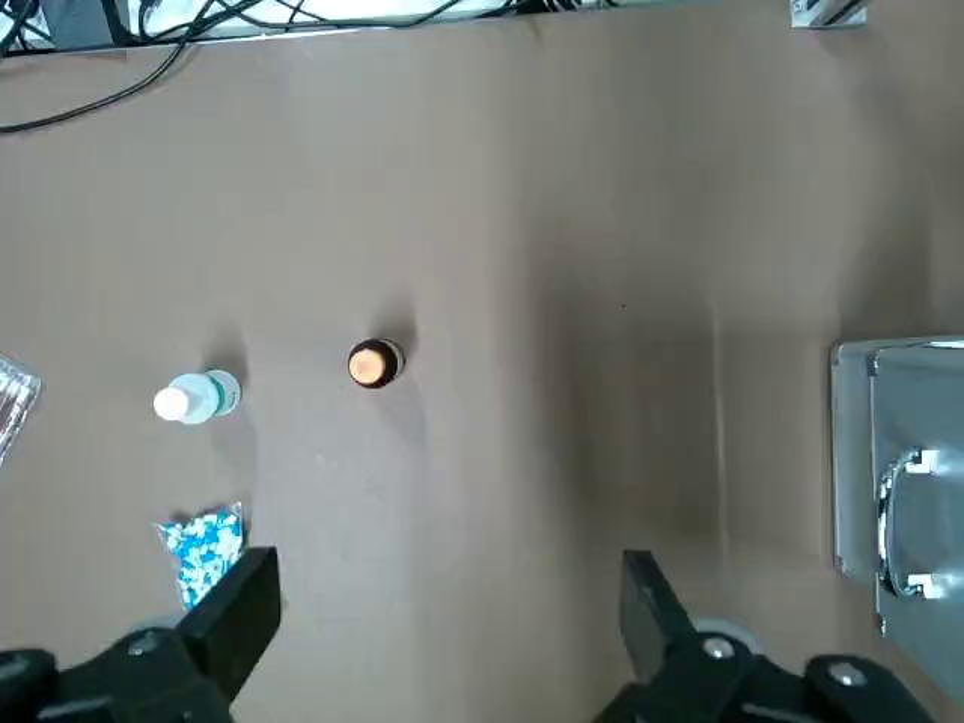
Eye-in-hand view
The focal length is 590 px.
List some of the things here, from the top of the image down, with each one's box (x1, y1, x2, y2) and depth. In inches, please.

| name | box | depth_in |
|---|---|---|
| clear plastic package | [0, 355, 41, 464] | 23.2 |
| white bottle | [154, 371, 241, 425] | 20.2 |
| blue and white packet | [157, 503, 247, 610] | 23.3 |

